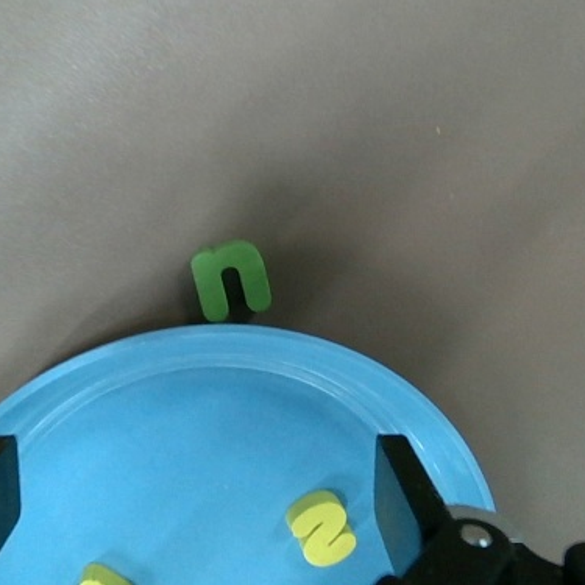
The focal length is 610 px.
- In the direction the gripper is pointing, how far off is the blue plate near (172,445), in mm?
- 40 mm
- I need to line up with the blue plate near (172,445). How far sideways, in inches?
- left: 0.5 in
